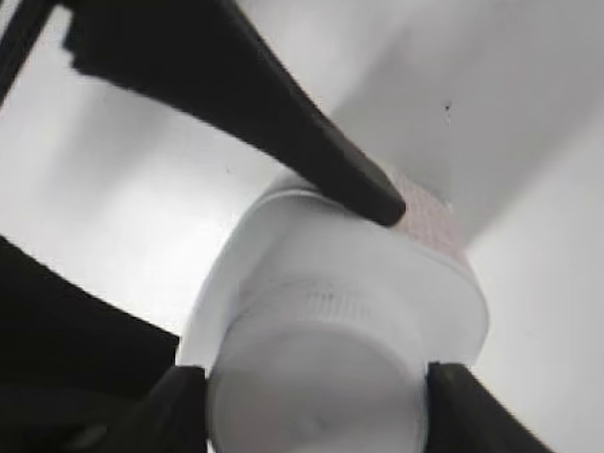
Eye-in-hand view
Question: tool tip to the white cap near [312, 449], in tool frame
Answer in cm. Just the number. Positive means right and up and forward.
Answer: [-0.1, -0.1, -0.9]

